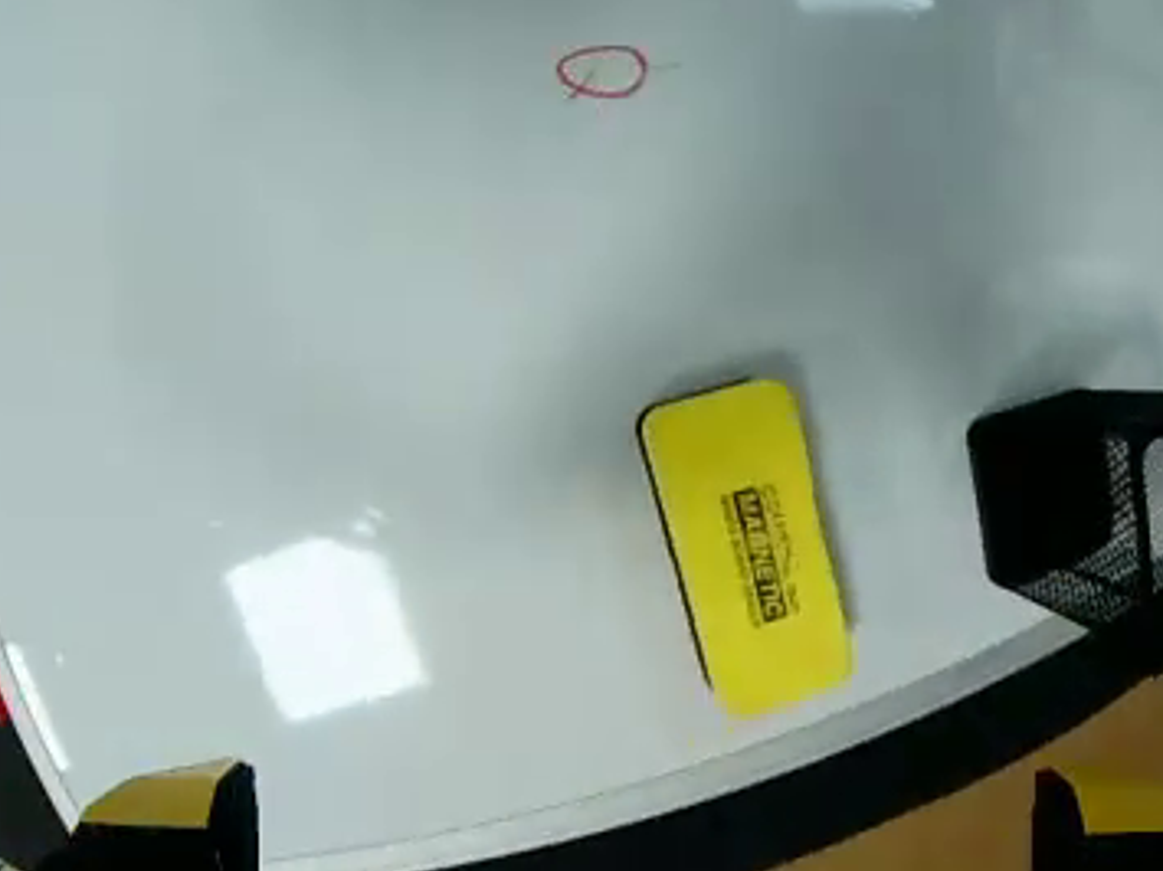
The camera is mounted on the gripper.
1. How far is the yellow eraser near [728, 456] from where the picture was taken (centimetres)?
The depth is 21.4 centimetres.
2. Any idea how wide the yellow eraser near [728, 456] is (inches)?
About 1.9 inches.
